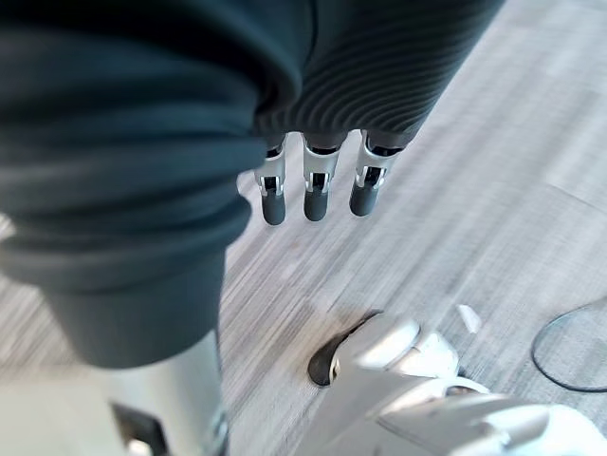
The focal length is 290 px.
checking depth order, the spot at <164, 334> or the spot at <292, 353> nearer the camera?
A. the spot at <292, 353>
B. the spot at <164, 334>
B. the spot at <164, 334>

Is the spot at <330, 47> out past 1.5 inches from the camera?
A. Yes
B. No
A. Yes

Report the depth value at the spot at <535, 156>.
A. 49.9 inches
B. 75.8 inches
C. 32.8 inches
D. 21.6 inches
D. 21.6 inches

Can you measure the spot at <306, 296> to the spot at <164, 334>?
A. 2.5 inches
B. 10.5 inches
C. 5.2 inches
D. 21.3 inches
D. 21.3 inches

how far the spot at <292, 353> from the spot at <330, 47>
A. 34.7 inches
B. 22.3 inches
C. 14.3 inches
D. 53.9 inches
B. 22.3 inches

